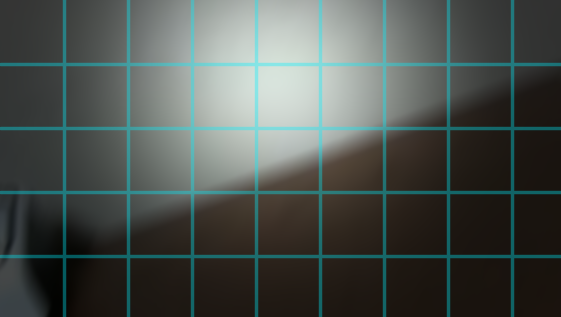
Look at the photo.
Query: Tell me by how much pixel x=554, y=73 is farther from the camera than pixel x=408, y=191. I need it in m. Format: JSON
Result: {"value_m": 0.101}
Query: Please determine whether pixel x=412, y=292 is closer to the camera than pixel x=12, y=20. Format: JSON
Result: {"value": true}
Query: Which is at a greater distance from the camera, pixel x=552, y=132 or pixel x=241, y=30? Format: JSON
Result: {"value": "pixel x=241, y=30"}
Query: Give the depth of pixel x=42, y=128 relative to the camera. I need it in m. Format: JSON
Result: {"value_m": 0.592}
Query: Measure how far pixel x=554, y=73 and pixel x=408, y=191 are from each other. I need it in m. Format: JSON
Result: {"value_m": 0.212}
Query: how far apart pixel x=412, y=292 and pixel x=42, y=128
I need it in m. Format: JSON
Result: {"value_m": 0.378}
